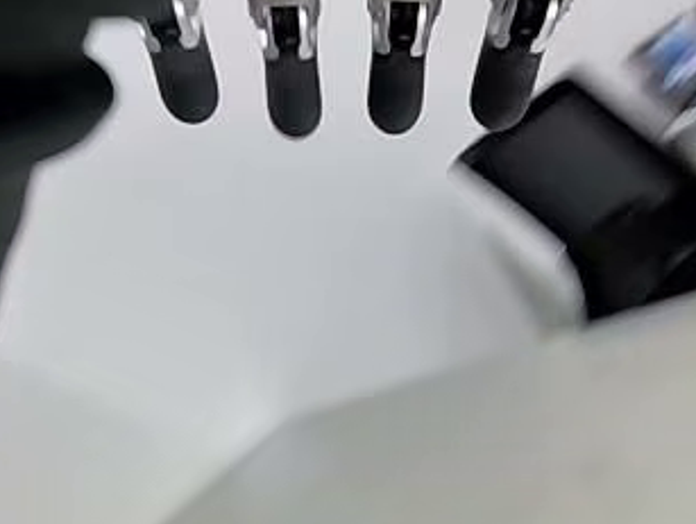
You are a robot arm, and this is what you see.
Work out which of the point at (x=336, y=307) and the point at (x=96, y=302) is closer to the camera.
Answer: the point at (x=96, y=302)
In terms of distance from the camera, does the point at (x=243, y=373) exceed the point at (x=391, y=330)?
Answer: no
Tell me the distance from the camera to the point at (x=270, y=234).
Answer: 89.9 centimeters
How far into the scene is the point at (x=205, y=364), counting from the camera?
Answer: 80.5 centimeters
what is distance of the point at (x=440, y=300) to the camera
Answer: 102.1 centimeters
